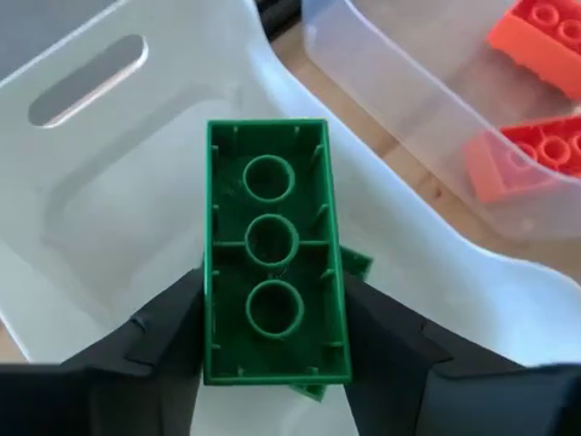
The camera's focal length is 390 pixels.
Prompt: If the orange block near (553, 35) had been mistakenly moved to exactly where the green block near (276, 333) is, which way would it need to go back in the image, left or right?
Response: right

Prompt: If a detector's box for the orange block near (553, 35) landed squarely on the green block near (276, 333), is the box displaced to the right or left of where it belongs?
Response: left

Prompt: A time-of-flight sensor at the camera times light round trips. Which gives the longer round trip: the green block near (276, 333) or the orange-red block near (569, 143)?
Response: the orange-red block

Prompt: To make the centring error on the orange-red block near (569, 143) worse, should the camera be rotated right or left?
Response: left

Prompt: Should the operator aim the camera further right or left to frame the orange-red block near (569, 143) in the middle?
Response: right

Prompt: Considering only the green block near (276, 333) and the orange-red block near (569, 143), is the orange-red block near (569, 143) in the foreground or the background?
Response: the background

